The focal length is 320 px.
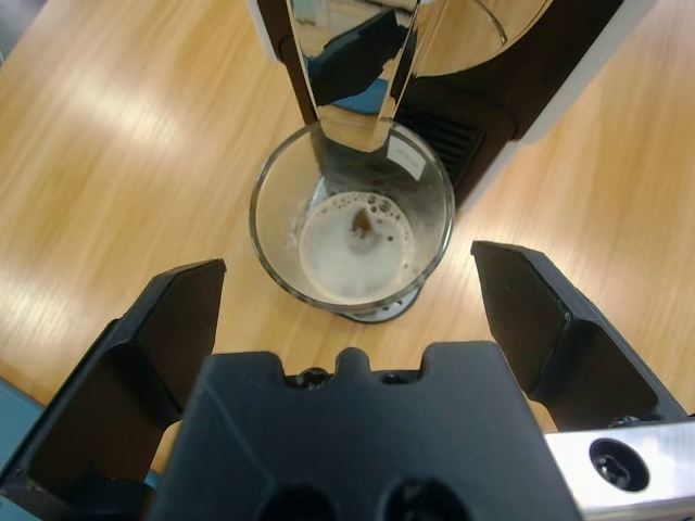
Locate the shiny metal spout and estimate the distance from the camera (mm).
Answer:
(353, 76), 66 mm

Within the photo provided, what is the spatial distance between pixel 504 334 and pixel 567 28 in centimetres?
8.0

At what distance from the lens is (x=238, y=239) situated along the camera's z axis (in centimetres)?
22.5

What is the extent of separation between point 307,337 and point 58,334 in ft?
0.575

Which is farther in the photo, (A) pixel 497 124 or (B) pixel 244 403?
(A) pixel 497 124

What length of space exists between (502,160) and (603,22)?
64 millimetres

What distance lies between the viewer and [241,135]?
0.239m

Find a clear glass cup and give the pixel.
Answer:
[349,221]

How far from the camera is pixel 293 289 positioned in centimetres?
11.2

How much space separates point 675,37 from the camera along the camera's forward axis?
23.4cm

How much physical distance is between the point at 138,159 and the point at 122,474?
0.795 ft

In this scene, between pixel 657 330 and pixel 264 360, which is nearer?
pixel 264 360

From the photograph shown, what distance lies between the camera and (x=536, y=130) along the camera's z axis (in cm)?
10.0

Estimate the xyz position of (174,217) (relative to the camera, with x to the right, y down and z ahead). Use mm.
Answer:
(-129, -46, 230)

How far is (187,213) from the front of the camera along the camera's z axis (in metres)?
0.231

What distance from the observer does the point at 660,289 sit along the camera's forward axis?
205 millimetres

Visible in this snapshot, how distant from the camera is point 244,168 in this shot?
9.21 inches

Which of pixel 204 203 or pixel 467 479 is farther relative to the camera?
pixel 204 203

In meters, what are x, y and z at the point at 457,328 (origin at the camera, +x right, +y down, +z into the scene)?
(0.067, 0.030, 0.208)
